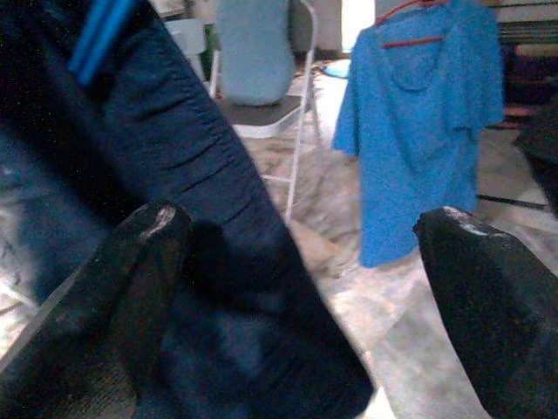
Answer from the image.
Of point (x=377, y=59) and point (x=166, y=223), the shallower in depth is point (x=166, y=223).
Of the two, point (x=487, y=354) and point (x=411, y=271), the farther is point (x=411, y=271).
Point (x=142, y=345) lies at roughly 6.9 cm from the camera.
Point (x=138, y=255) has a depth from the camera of 6.9 cm.
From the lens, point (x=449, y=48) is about 81.6 cm away.
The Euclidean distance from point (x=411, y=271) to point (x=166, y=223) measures 106.9 cm.
